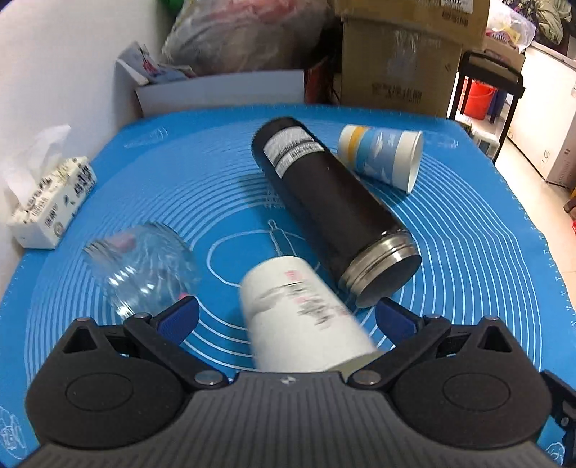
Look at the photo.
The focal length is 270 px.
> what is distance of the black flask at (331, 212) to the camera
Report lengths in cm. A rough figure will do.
About 18 centimetres.
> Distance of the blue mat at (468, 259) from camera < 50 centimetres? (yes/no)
Yes.
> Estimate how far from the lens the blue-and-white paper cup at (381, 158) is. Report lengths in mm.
About 253 millimetres.
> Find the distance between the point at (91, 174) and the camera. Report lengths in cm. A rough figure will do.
About 30 centimetres.
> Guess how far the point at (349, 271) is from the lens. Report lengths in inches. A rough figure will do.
About 6 inches.
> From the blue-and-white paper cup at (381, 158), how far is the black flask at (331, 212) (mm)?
About 115 millimetres.
